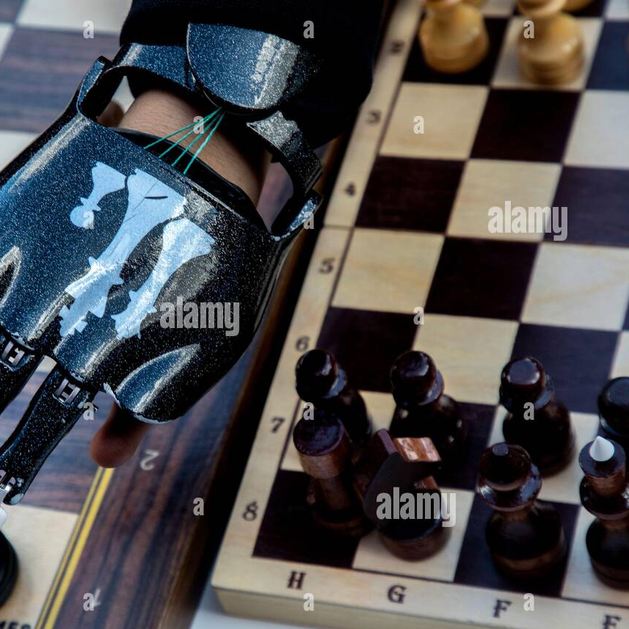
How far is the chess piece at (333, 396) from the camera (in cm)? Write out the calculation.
Opposite edges: (300, 356), (365, 441)
True size ≈ 3.8 cm
Size in the image = √((365 - 300)² + (441 - 356)²) = 107 px
Focal length ≈ 2100 px
Depth = focal length · true size / size in the image = 2100 · 3.8 / 107 = 74.6 cm
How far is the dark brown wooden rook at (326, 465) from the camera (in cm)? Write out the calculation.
Opposite edges: (315, 411), (345, 534)
True size ≈ 4.4 cm
Size in the image = √((345 - 315)² + (534 - 411)²) = 127 px
Depth = focal length · true size / size in the image = 2100 · 4.4 / 127 = 72.8 cm
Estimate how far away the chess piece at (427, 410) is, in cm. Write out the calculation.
Opposite edges: (394, 361), (451, 465)
True size ≈ 4.3 cm
Size in the image = √((451 - 394)² + (465 - 361)²) = 119 px
Depth = focal length · true size / size in the image = 2100 · 4.3 / 119 = 75.9 cm
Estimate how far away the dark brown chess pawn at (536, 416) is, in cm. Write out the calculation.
Opposite edges: (525, 356), (545, 476)
True size ≈ 4.3 cm
Size in the image = √((545 - 525)² + (476 - 356)²) = 122 px
Depth = focal length · true size / size in the image = 2100 · 4.3 / 122 = 74.0 cm
